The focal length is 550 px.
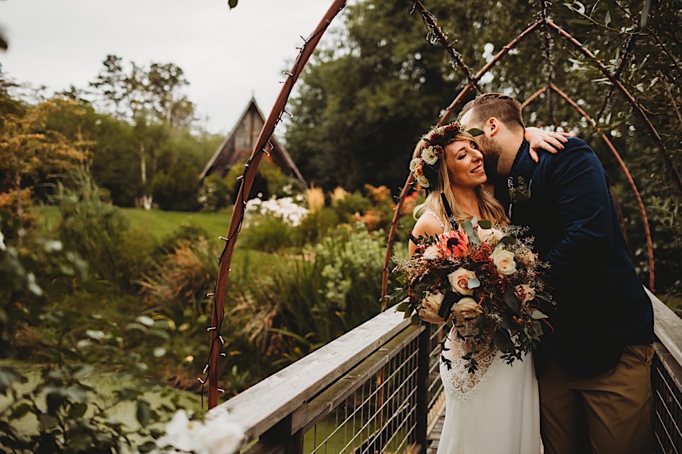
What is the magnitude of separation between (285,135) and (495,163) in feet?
67.6

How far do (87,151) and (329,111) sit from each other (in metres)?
9.57

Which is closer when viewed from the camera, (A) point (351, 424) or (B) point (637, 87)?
(B) point (637, 87)

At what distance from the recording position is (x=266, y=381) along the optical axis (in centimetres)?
134

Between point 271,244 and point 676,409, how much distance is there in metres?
6.70

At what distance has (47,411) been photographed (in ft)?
2.49

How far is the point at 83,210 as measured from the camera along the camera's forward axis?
24.7 ft

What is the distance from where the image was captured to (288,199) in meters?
9.11

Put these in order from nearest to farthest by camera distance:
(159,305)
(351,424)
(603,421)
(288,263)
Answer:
(603,421) < (351,424) < (288,263) < (159,305)

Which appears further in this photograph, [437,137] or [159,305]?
[159,305]

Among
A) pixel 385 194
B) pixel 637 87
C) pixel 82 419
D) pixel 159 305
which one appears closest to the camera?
pixel 82 419

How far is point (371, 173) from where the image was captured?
59.4 feet

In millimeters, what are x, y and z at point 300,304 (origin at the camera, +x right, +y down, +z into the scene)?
(-385, 743, 5270)

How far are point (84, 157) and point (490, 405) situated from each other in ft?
31.2

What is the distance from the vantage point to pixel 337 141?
739 inches

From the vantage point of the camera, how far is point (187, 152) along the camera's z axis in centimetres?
1702

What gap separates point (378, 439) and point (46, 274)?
6.04ft

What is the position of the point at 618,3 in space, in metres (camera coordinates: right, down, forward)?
(1.03, -0.83, 2.04)

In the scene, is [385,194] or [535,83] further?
[385,194]

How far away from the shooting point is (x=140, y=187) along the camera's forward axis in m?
13.5

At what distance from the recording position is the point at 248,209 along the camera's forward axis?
918cm

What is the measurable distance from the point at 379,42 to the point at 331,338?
13.8m

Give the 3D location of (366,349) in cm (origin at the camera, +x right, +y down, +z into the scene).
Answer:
(9, 41, 184)
